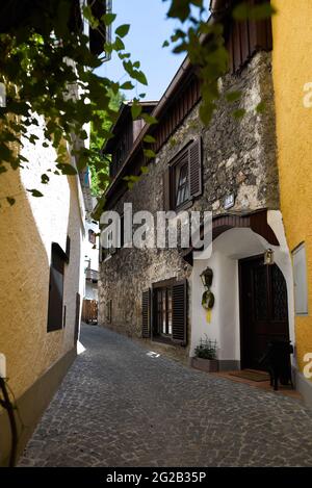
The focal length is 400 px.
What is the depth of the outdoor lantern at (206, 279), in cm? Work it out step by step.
Edges: (208, 266), (205, 287)
True size ≈ 38.5 cm
Apparent size = √((208 − 205)² + (287 − 266)²) = 21 px
Distance from the camera = focal length × true size ÷ apparent size = 400 × 38.5 ÷ 21 = 733.3 cm
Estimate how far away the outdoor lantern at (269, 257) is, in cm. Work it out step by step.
Edges: (269, 248), (269, 265)
True size ≈ 23.6 cm
Apparent size = 265 − 248 = 17 px
Distance from the camera = focal length × true size ÷ apparent size = 400 × 23.6 ÷ 17 = 555.3 cm
